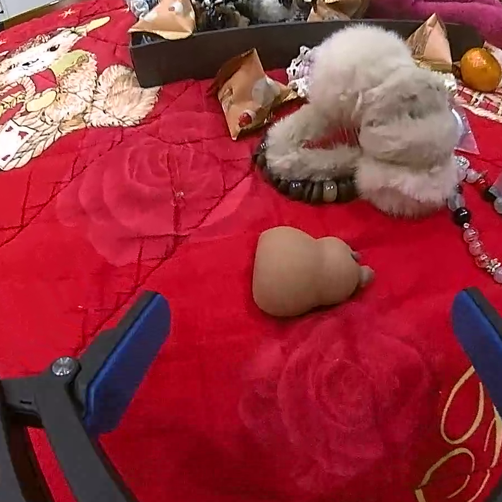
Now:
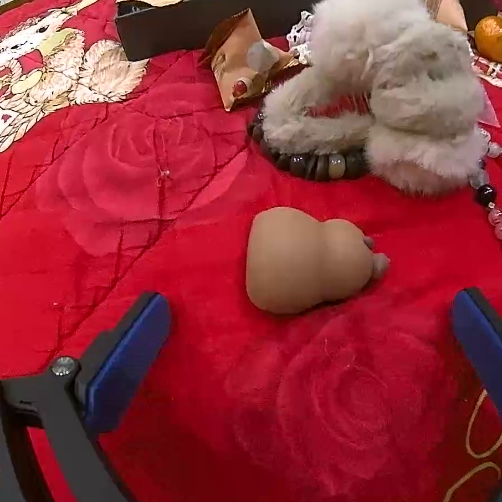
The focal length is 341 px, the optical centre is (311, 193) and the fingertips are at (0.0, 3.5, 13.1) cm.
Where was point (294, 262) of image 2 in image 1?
[293, 273]
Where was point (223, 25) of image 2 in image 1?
[230, 62]
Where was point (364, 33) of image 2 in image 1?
[355, 78]
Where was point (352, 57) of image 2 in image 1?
[344, 98]
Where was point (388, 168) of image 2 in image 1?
[374, 194]
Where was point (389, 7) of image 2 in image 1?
[377, 54]
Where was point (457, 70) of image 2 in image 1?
[435, 109]
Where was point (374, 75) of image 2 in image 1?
[363, 114]
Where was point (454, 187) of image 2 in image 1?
[432, 209]
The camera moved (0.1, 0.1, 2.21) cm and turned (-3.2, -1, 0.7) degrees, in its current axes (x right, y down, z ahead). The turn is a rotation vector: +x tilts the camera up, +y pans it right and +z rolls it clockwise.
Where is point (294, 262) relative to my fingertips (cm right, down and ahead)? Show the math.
Same point in image 1: (293, 273)
Lens distortion: too large to triangulate
Estimated depth ≈ 9.6 cm
Right of the camera = (x − centre x) × depth / focal length = (294 − 311) × 9.6 / 341 = -0.5 cm
Down from the camera = (y − centre y) × depth / focal length = (262 − 193) × 9.6 / 341 = 1.9 cm
Offset = (right, down, depth) − fingertips = (-0.5, 1.9, 9.6) − (0.0, 3.5, 13.1) = (-0.5, -1.6, -3.5) cm
Would the fingertips close on that exact spot? no
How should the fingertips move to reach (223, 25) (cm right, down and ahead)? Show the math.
Same point in image 1: (230, 62)
Lens distortion: too large to triangulate
Estimated depth ≈ 15.8 cm
Right of the camera ≈ -4.6 cm
Down from the camera ≈ -8.7 cm
Offset = (right, down, depth) − fingertips = (-4.6, -8.7, 15.8) − (0.0, 3.5, 13.1) = (-4.6, -12.2, 2.7) cm
Would the fingertips close on that exact spot? no
